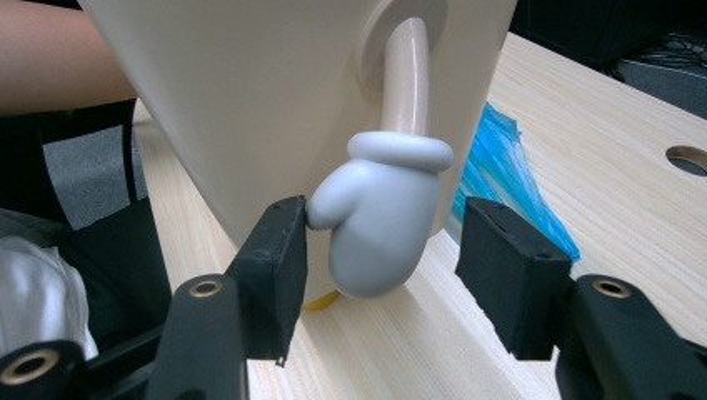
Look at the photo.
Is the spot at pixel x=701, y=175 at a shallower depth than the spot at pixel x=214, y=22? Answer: no
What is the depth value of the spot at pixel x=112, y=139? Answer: 147.4 cm
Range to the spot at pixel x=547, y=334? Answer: 7.5 cm
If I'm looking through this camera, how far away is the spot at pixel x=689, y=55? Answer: 174.8 cm
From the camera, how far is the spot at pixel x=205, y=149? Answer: 9.7 cm
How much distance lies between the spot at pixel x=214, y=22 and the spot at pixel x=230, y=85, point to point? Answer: 1.4 cm
